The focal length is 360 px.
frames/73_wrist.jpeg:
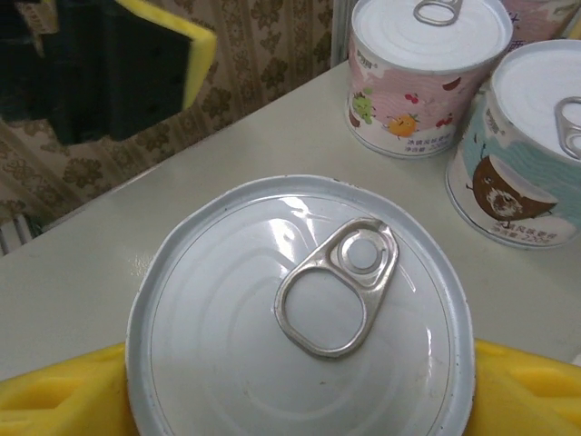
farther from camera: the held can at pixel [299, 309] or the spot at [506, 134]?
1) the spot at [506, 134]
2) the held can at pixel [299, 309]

1

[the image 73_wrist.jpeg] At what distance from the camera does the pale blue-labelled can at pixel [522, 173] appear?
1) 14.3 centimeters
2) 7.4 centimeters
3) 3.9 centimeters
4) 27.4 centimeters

1

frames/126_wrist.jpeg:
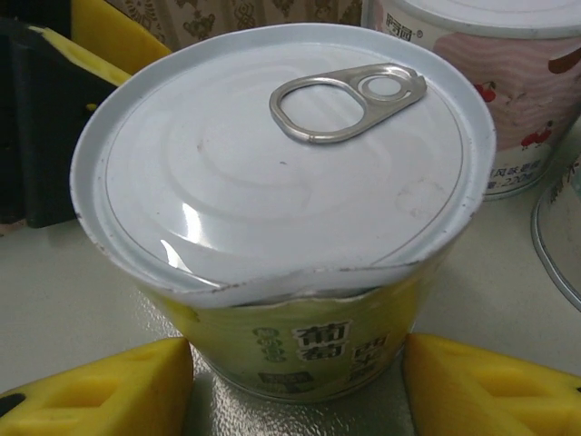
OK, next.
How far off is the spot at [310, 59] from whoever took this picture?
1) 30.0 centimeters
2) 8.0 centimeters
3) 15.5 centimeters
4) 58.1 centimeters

2

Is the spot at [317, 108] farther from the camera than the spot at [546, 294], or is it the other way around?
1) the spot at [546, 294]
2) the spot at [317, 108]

1

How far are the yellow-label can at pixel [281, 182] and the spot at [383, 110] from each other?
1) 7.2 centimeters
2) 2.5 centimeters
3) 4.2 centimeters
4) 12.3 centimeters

2

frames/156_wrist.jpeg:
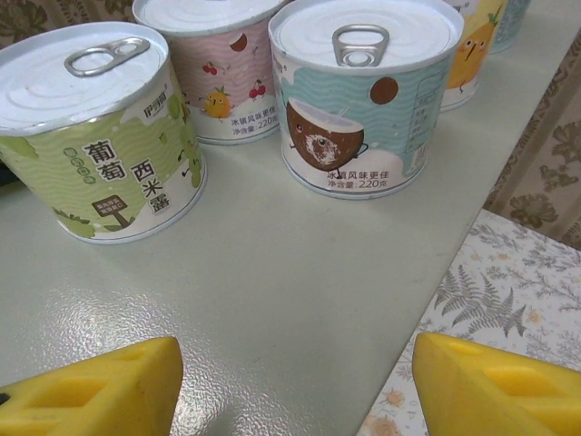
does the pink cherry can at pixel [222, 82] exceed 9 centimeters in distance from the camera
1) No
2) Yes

2

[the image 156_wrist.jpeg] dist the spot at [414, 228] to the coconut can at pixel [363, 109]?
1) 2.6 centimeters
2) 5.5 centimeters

2

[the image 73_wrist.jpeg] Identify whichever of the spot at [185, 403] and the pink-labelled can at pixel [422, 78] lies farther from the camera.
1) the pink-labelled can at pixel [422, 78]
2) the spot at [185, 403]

1

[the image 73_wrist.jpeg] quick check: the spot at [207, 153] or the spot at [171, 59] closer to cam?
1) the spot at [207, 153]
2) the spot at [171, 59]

2

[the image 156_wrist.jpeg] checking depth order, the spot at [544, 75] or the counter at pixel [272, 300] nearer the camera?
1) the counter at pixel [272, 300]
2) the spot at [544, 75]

1

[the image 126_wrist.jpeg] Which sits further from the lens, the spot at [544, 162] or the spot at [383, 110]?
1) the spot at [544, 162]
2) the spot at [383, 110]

1

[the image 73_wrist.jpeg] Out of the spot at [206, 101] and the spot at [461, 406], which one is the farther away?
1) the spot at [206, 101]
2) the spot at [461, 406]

1

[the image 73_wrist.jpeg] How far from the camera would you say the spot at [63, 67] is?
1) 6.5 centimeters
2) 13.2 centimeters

2

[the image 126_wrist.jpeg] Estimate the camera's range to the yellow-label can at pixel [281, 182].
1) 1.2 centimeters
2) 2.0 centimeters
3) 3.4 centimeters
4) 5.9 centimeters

4

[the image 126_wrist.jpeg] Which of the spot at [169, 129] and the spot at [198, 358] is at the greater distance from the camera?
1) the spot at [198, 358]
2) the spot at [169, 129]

1

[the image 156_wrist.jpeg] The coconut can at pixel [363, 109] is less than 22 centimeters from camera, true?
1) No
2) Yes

2

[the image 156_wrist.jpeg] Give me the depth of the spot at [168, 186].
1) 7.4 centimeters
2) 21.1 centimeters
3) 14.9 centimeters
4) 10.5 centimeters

3

